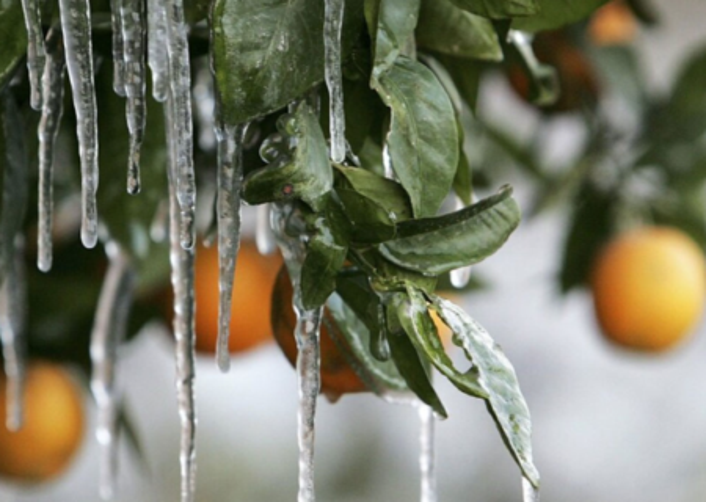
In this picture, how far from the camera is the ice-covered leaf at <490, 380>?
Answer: approx. 584 millimetres
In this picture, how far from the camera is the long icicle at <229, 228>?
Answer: approx. 642 millimetres
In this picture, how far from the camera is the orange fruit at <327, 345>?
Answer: approx. 705 millimetres
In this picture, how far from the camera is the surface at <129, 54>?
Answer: approx. 631 millimetres
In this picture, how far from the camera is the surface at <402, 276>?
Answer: approx. 616 millimetres
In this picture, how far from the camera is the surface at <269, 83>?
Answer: approx. 609 millimetres
